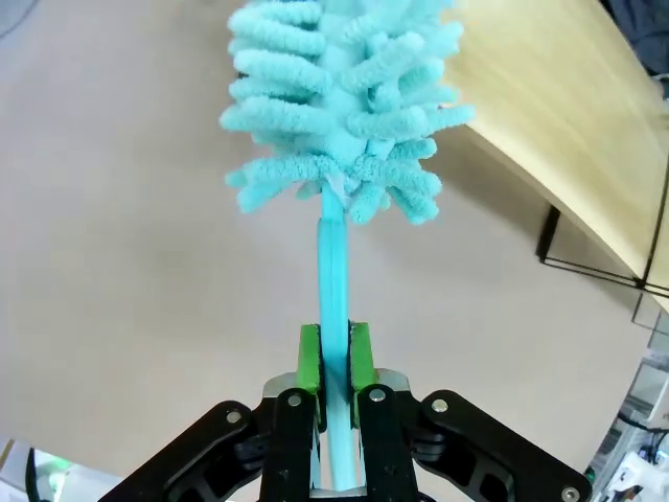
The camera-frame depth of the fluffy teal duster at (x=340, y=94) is 10.9 cm.
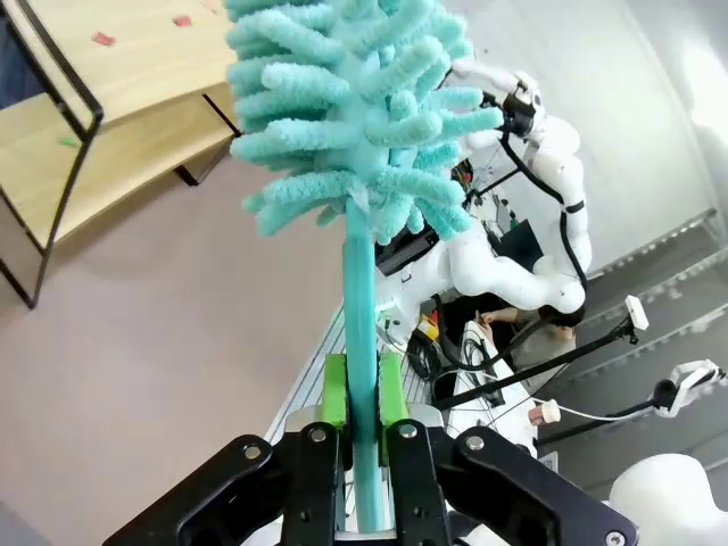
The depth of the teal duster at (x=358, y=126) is 11.0 cm.
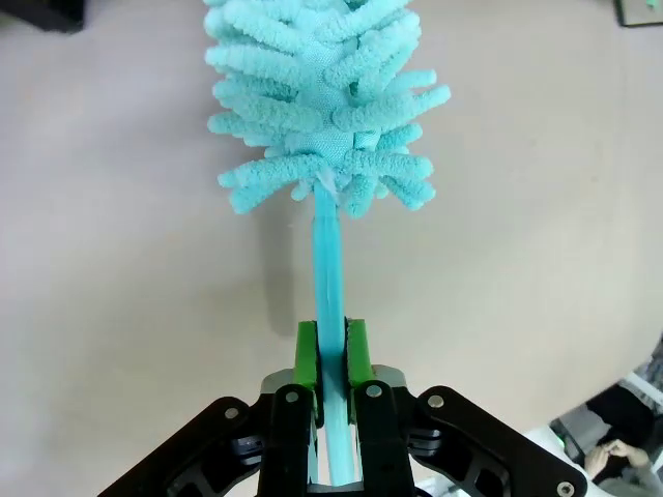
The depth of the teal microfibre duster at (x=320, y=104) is 10.5 cm.
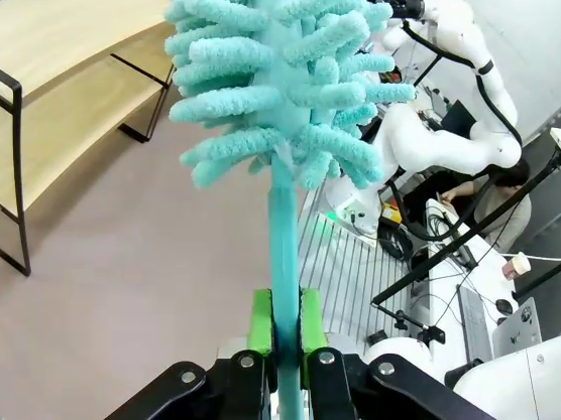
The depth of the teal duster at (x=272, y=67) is 10.6 cm.
